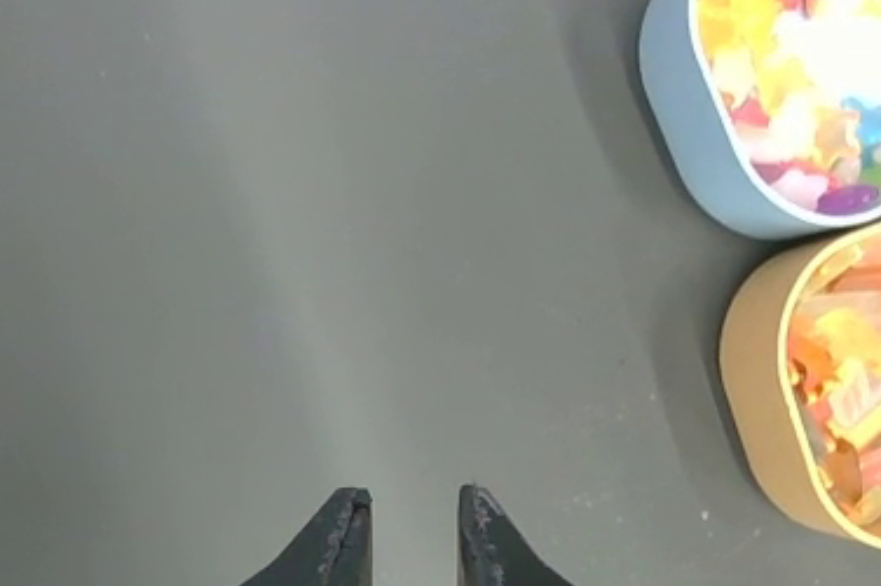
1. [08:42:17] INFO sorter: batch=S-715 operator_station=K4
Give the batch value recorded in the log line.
S-715
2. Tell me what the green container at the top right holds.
The container at the top right is light blue, not green, and it holds small, colourful, shiny pieces.
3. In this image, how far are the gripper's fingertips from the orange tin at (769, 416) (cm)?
17.9
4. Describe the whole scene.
Two open containers with rounded corners, one light blue and one tan-orange, sit along the right side of a grey surface. Both are filled with colourful, shiny pieces. The dark tips of a gripper reach in from the bottom edge, and most of the surface is empty.
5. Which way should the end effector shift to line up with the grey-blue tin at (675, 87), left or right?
right
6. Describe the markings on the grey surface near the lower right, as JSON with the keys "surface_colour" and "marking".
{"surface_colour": "grey", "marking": "small pale specks"}
